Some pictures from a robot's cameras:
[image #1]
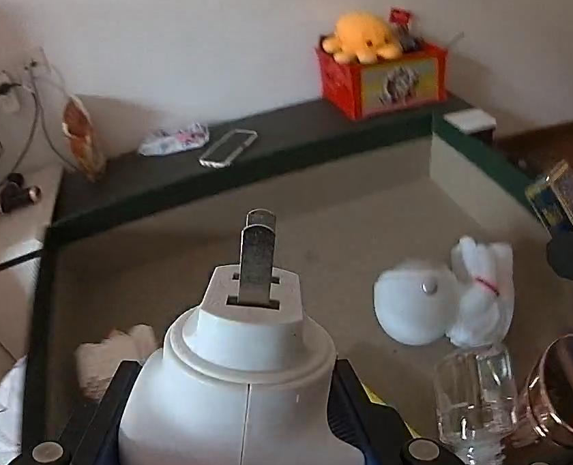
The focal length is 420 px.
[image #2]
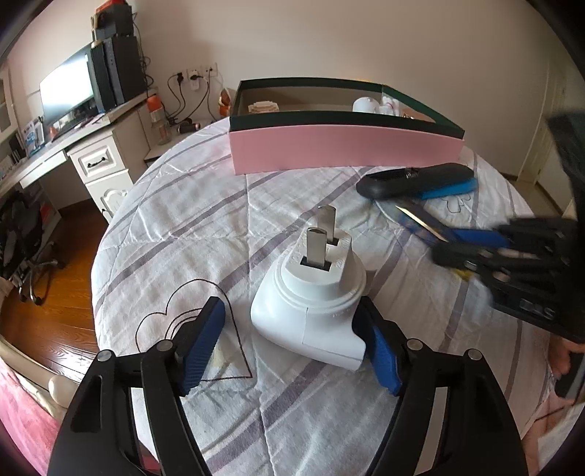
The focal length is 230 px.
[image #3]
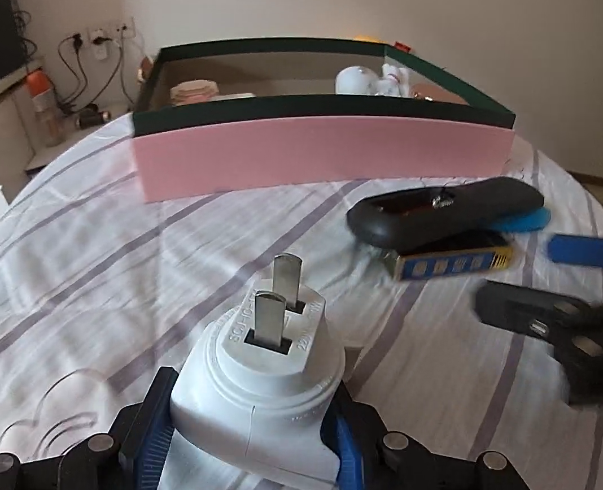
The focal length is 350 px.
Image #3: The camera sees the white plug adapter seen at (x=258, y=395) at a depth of 0.079 m.
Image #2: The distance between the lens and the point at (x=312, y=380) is 0.091 m.
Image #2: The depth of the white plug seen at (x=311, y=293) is 0.081 m.
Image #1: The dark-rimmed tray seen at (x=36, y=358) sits 0.164 m from the camera.
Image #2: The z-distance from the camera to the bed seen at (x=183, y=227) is 0.157 m.
